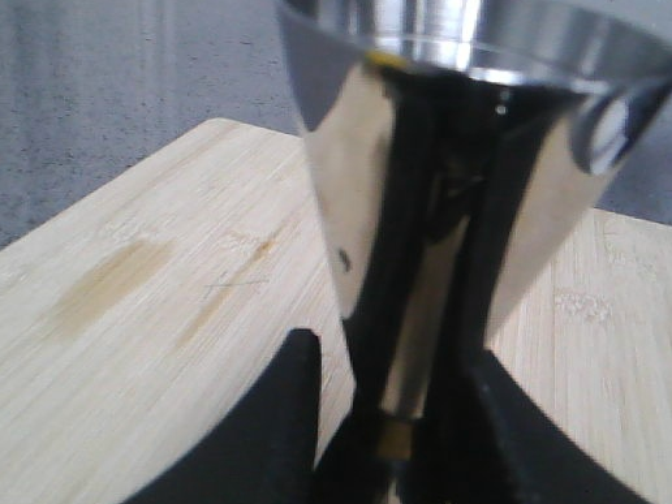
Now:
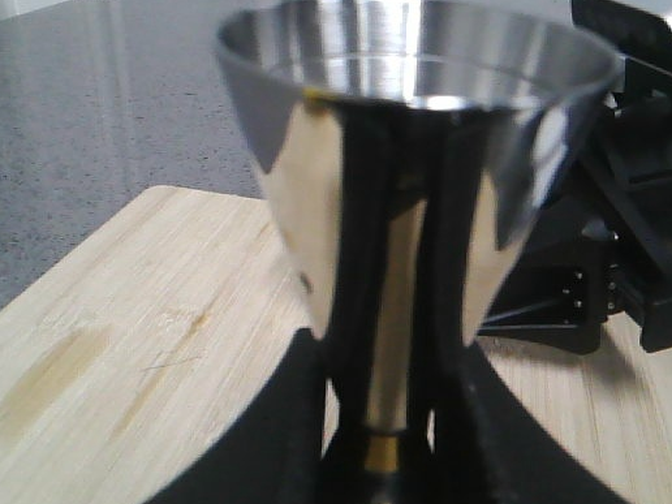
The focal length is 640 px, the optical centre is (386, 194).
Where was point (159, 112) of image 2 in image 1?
[215, 56]
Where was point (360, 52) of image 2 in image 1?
moved
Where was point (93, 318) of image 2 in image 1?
[155, 231]
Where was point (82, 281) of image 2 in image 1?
[143, 196]
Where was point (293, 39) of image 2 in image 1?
moved
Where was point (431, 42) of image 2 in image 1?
moved
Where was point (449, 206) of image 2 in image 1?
moved
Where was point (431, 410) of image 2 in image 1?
on the gripper
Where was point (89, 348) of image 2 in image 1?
[151, 259]
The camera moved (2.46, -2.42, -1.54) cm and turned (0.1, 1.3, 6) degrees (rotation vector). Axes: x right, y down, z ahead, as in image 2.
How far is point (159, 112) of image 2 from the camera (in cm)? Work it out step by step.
In image 1: (215, 56)
Lens distortion: small
With the camera's turn undone = (215, 56) rotated by (-0.1, -1.3, -6) degrees = (186, 76)
Shift in y = 76 - 112 = -36 px
Pixels from centre = 76 - 194 = -118 px
Depth = (focal length × move down - pixels from centre × move ahead) / shift = (640 × (-2.42) - (-118) × (-1.54)) / (-36) = (-1548.8 - 181.72) / (-36) = -1730.52 / (-36) = 48.1 cm
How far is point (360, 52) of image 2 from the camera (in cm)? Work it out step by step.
In image 1: it moved, so can't triangulate
Estimated depth ≈ 10.8 cm
